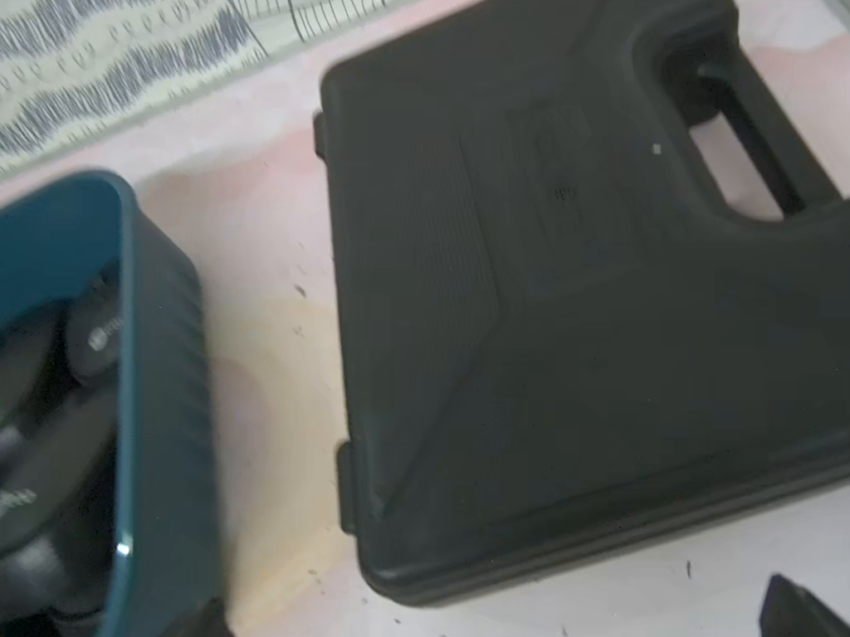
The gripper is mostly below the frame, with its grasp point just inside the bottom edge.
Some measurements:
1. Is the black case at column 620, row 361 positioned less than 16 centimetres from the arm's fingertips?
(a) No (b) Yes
(b) Yes
